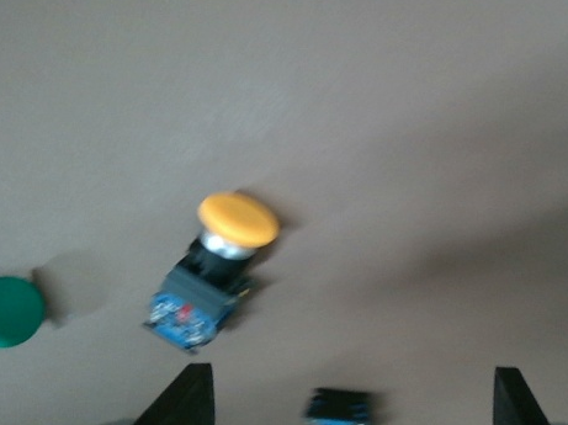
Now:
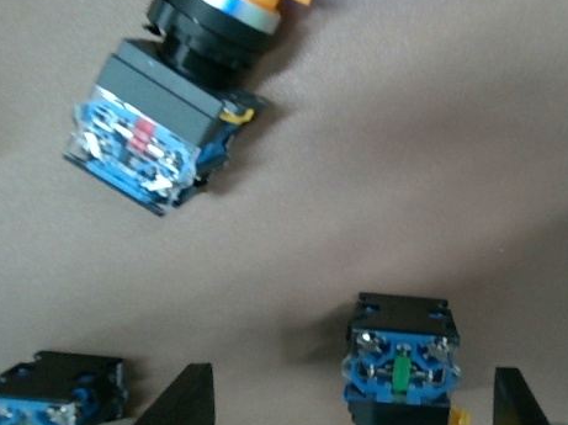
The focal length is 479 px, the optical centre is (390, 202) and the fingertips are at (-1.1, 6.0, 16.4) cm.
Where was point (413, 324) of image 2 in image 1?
[339, 413]
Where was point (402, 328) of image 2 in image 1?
[332, 416]
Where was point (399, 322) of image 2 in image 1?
[332, 412]
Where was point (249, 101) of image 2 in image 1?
[245, 285]
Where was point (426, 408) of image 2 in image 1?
out of view
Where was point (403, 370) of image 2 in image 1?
out of view
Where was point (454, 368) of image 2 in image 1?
out of view
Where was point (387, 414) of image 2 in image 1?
out of view
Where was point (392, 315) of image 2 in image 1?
[329, 406]
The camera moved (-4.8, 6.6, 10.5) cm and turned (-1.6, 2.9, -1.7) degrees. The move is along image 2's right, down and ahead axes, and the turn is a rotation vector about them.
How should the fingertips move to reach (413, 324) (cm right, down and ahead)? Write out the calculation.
In image 1: (339, 413)
Lens distortion: small
With the camera's turn undone = (339, 413) rotated by (1.6, -2.9, 1.7) degrees = (309, 397)
Parallax in x = 309 − 413 = -104 px
Pixels from centre = 309 − 390 = -81 px
Depth = (focal length × move right − pixels from centre × move ahead) / parallax = (479 × (-4.8) − (-81) × 10.5) / (-104) = (-2299.2 − (-850.5)) / (-104) = -1448.7 / (-104) = 13.9 cm
Right of the camera = (x − centre x) × depth / focal length = (413 − 390) × 13.9 / 479 = 0.7 cm
Down from the camera = (y − centre y) × depth / focal length = (324 − 202) × 13.9 / 479 = 3.5 cm
Offset = (right, down, depth) − fingertips = (0.7, 3.5, 13.9) − (-1.1, 6.0, 16.4) = (1.8, -2.5, -2.5) cm
Between the fingers? no
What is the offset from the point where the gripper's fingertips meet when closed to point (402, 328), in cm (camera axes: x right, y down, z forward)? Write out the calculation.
In image 1: (332, 416)
Lens distortion: small
With the camera's turn undone = (332, 416) rotated by (1.6, -2.9, 1.7) degrees = (302, 400)
Parallax in x = 302 − 402 = -100 px
Pixels from centre = 302 − 390 = -88 px
Depth = (focal length × move right − pixels from centre × move ahead) / parallax = (479 × (-4.8) − (-88) × 10.5) / (-100) = (-2299.2 − (-924)) / (-100) = -1375.2 / (-100) = 13.8 cm
Right of the camera = (x − centre x) × depth / focal length = (402 − 390) × 13.8 / 479 = 0.3 cm
Down from the camera = (y − centre y) × depth / focal length = (328 − 202) × 13.8 / 479 = 3.6 cm
Offset = (right, down, depth) − fingertips = (0.3, 3.6, 13.8) − (-1.1, 6.0, 16.4) = (1.4, -2.4, -2.6) cm
Between the fingers? no
